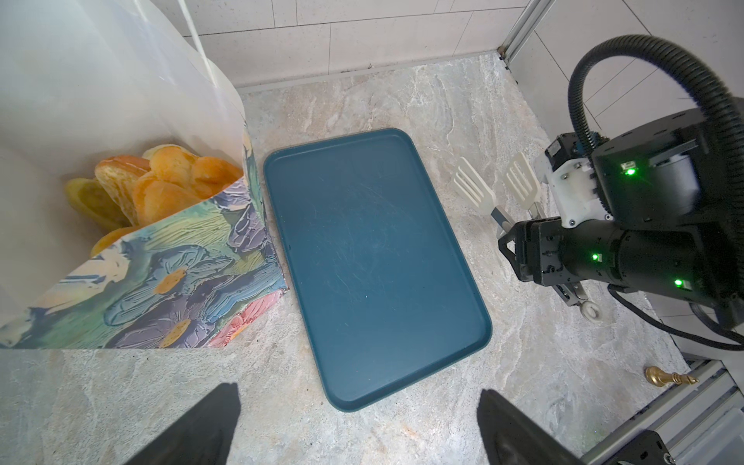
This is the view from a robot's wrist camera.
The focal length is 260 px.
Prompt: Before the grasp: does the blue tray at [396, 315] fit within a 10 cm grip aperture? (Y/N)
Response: N.

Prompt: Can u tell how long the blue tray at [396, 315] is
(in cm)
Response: 38.6 cm.

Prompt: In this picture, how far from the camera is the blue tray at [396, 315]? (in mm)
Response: 388 mm.

